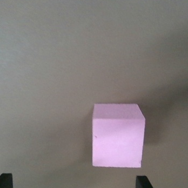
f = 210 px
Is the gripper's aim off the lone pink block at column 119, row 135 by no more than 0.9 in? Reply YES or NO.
NO
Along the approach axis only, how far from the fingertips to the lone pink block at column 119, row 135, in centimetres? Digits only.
7.9
